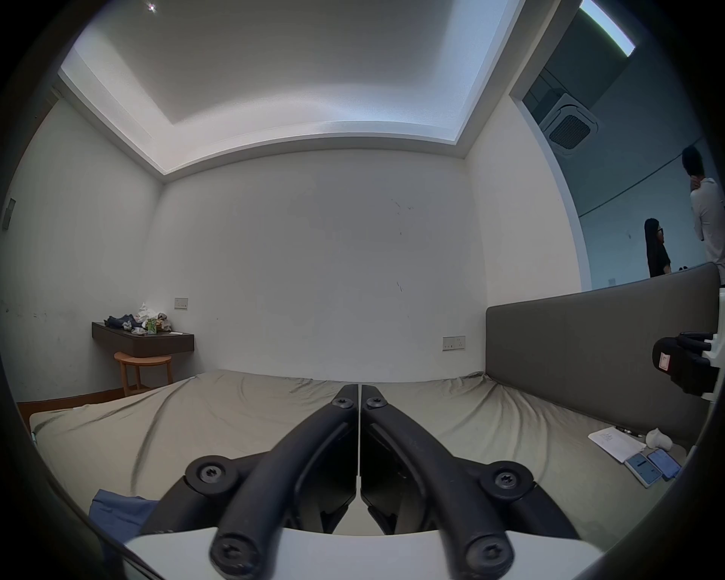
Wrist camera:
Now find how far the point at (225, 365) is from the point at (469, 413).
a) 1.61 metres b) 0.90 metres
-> a) 1.61 metres
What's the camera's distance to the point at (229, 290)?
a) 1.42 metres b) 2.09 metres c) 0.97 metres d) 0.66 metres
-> a) 1.42 metres
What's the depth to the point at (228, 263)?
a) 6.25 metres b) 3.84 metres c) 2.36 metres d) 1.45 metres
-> d) 1.45 metres
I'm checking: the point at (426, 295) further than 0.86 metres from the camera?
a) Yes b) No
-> a) Yes
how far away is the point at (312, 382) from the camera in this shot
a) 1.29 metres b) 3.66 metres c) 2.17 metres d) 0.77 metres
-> a) 1.29 metres
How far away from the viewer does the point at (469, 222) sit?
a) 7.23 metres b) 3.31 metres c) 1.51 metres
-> c) 1.51 metres
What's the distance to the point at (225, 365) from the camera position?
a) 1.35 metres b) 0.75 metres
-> a) 1.35 metres
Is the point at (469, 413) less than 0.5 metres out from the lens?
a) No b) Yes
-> a) No
